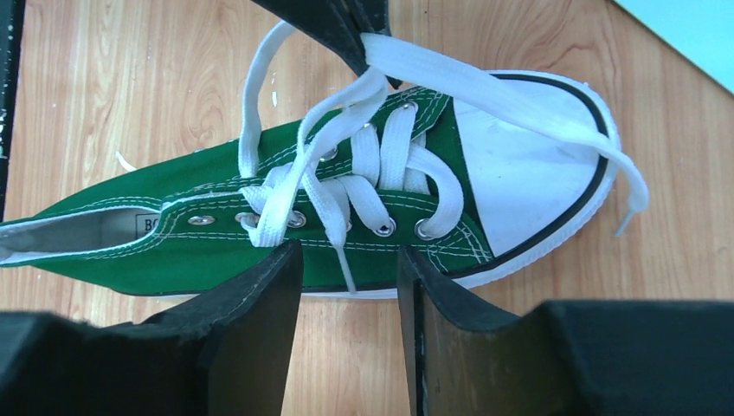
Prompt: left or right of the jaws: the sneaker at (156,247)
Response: Easy: left.

